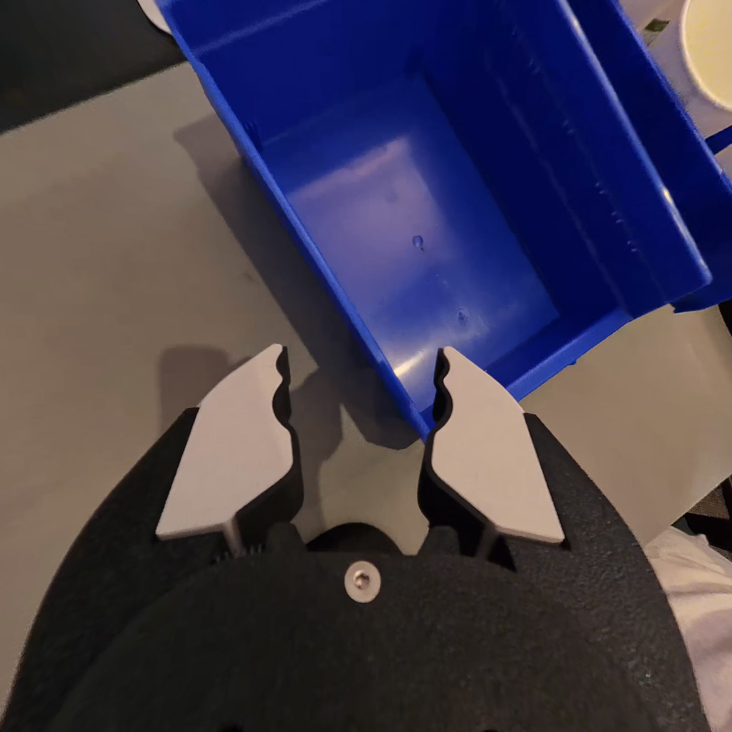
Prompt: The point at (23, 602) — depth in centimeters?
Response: 21.8 centimeters.

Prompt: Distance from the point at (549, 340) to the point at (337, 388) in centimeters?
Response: 18.7 centimeters.

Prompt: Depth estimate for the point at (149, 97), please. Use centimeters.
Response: 24.0 centimeters.

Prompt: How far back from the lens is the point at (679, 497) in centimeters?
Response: 31.1 centimeters.

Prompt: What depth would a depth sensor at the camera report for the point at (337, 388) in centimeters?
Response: 25.9 centimeters.

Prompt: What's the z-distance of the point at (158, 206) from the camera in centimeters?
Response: 23.9 centimeters.

